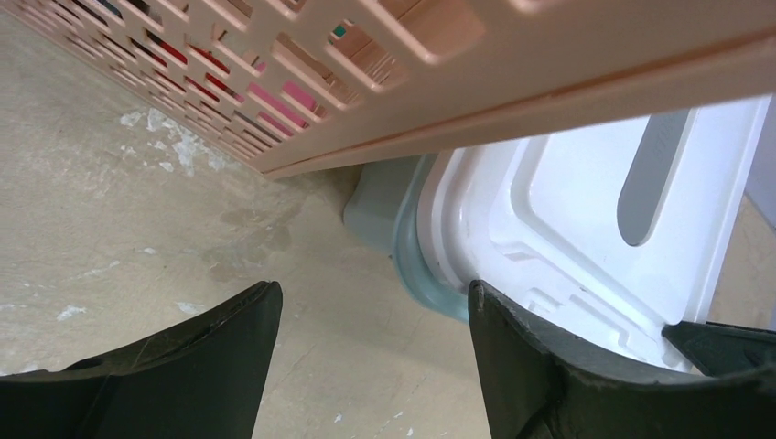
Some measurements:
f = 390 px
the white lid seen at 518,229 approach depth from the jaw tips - 2.2 centimetres
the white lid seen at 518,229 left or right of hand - right
